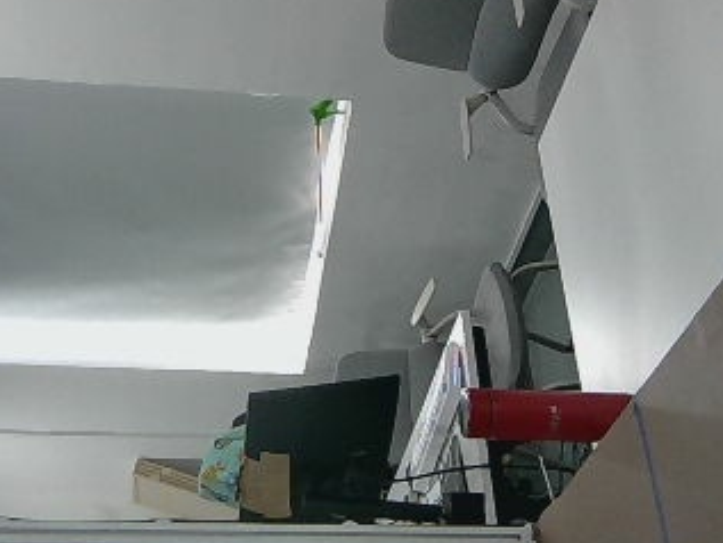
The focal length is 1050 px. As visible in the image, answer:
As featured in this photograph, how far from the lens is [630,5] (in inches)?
56.56

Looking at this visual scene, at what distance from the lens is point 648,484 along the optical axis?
1.09 m

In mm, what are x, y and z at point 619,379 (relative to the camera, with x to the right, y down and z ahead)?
(351, 147, 1442)

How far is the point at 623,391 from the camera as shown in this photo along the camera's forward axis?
1419 mm

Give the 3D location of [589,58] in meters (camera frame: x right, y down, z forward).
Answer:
(0.350, -0.328, 1.596)

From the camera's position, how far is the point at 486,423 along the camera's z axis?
1358mm

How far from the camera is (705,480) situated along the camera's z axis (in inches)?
38.17

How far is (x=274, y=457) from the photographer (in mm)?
2236

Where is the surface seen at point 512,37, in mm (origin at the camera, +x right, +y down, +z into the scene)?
(385, -599, 2660)

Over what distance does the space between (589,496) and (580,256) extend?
0.46 metres

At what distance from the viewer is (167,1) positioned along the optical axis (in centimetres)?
309.2

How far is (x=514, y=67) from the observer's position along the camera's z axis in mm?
2748

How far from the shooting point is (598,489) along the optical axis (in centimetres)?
123.1
